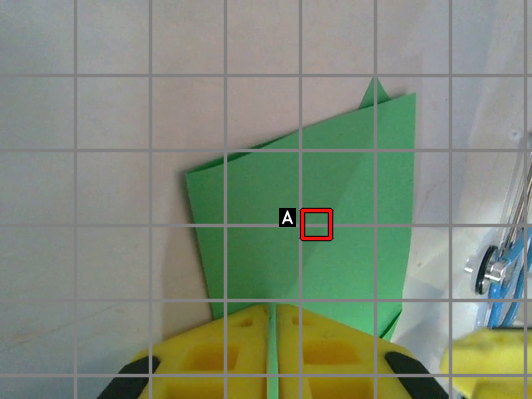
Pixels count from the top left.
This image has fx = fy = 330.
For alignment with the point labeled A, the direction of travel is right.
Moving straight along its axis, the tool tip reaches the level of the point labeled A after 2 cm.
